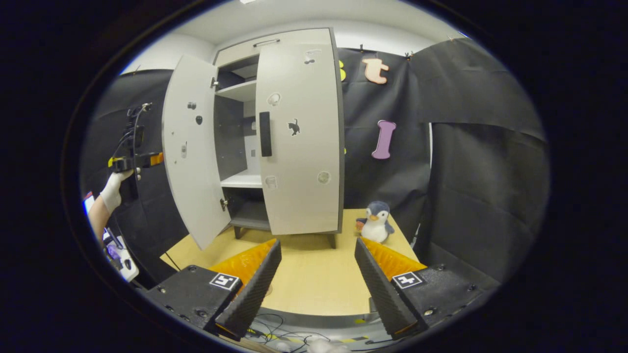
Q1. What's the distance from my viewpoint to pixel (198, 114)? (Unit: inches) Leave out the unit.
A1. 15.9

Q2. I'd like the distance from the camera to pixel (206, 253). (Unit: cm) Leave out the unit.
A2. 57.1

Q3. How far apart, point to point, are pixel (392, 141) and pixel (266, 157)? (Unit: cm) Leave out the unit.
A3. 84.6

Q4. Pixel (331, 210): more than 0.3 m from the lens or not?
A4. yes

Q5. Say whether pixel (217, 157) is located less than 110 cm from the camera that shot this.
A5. yes

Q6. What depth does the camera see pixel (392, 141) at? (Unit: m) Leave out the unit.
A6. 0.946

